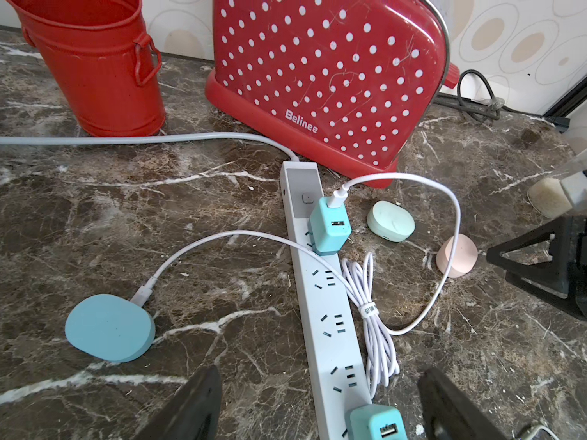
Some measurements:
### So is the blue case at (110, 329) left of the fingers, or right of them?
left

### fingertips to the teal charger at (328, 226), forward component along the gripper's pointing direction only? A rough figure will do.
150 mm

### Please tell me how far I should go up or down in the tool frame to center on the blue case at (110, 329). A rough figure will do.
down by 64 mm

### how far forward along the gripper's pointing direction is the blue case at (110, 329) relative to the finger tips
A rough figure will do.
86 mm

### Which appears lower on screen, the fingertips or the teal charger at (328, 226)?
the fingertips

